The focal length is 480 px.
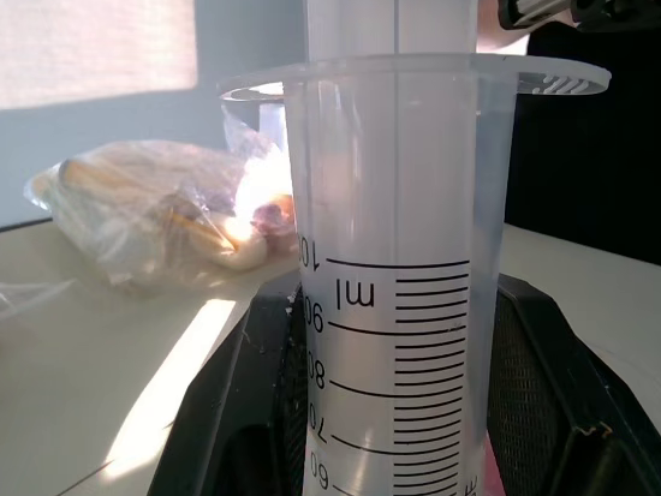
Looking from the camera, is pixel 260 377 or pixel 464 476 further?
pixel 464 476

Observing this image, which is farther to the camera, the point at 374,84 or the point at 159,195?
the point at 159,195

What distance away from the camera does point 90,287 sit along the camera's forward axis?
17.96 inches

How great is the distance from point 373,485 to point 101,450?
26.0 cm

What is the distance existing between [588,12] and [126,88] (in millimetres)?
801

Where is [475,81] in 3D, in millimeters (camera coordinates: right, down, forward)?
(21, -24, 66)

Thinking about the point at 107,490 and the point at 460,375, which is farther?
the point at 107,490

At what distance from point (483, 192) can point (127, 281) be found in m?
0.423

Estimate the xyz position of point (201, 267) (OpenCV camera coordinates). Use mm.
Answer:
(-131, 20, 486)

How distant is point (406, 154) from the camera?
0.225 ft

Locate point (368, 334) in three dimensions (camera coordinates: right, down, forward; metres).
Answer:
(0.006, 0.014, 0.075)

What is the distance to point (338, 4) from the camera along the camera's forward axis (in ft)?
0.235

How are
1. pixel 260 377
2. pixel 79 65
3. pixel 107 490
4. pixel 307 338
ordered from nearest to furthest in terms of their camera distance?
1. pixel 260 377
2. pixel 307 338
3. pixel 107 490
4. pixel 79 65

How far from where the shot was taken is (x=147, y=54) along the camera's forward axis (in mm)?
772

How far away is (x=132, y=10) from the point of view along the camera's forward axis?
2.381ft

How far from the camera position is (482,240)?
74 mm

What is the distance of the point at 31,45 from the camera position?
0.655 m

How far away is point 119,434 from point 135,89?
64.7 cm

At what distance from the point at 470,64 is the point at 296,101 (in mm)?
27

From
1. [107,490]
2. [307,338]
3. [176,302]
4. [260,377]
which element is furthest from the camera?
[176,302]

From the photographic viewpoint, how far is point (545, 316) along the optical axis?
7.2 centimetres

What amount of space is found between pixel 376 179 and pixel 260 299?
0.095 feet

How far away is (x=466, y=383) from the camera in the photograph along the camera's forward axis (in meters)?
0.079
